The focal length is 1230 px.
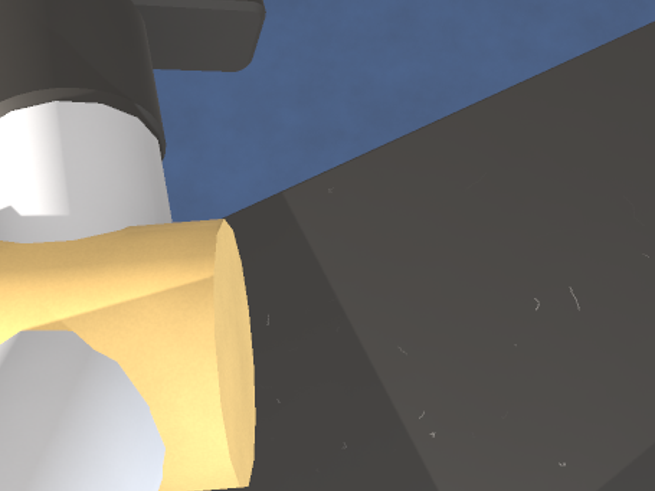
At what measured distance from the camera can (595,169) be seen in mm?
679

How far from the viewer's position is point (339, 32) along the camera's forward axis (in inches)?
60.78

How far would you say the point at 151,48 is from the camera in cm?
42.2

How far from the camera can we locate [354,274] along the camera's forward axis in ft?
2.183

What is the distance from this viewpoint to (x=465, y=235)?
0.669m

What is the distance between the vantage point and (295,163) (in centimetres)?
147.5

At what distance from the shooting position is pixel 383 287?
66.1 cm

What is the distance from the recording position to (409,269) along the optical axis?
26.13 inches

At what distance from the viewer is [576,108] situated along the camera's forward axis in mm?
695
